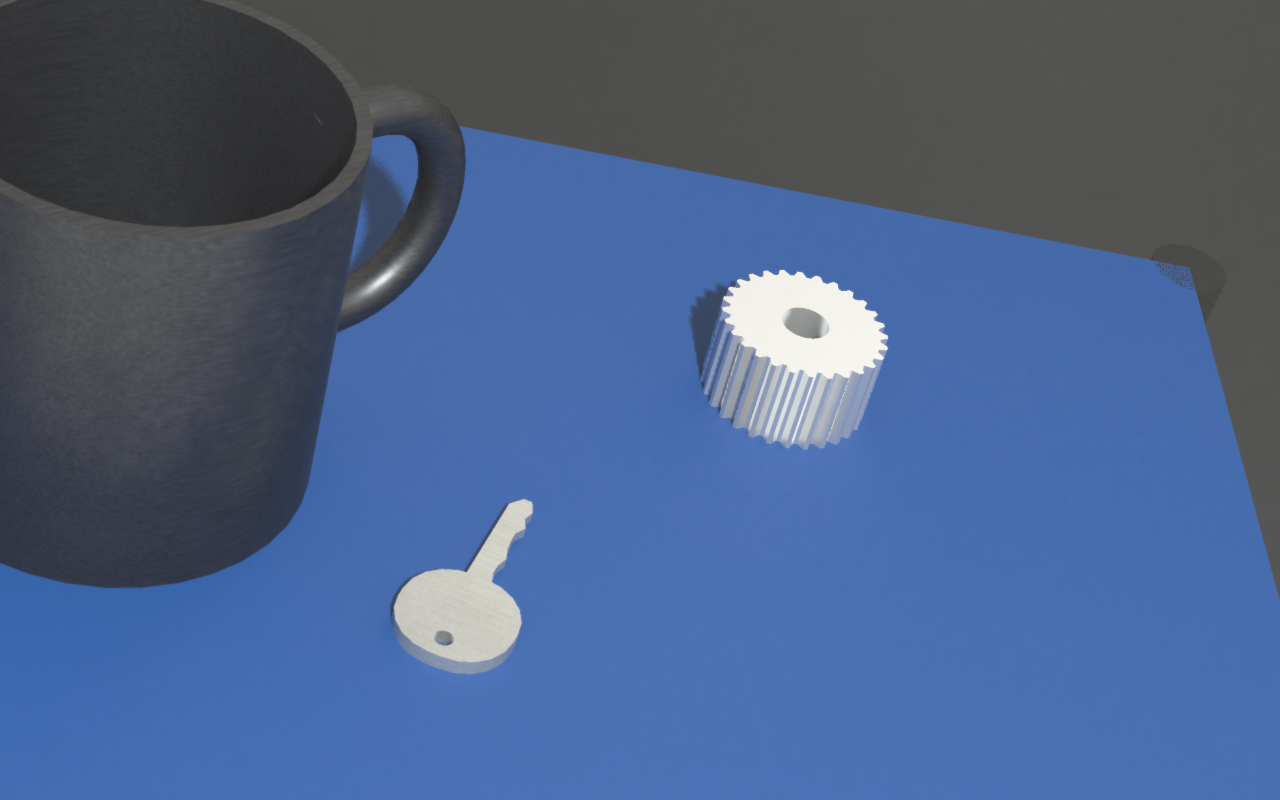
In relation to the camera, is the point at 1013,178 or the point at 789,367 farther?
the point at 1013,178

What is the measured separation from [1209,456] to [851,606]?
0.117m

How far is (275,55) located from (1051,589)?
19.9 cm

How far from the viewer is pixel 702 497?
54.0 cm

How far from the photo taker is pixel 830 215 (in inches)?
25.00

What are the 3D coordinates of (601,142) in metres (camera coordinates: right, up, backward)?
(-0.020, 0.134, -1.317)

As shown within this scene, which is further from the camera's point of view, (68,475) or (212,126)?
(212,126)

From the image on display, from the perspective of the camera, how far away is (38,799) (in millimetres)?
439

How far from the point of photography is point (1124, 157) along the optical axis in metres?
1.021

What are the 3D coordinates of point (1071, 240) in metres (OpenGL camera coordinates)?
(0.180, 0.067, -1.056)

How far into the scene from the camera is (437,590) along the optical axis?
0.496 m

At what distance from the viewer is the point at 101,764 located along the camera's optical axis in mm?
448

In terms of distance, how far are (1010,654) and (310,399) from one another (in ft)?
0.508

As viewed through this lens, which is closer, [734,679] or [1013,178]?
[734,679]

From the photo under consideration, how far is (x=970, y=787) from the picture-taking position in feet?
1.612

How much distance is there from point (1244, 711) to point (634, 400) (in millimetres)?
147

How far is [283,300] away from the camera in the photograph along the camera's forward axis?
453 mm
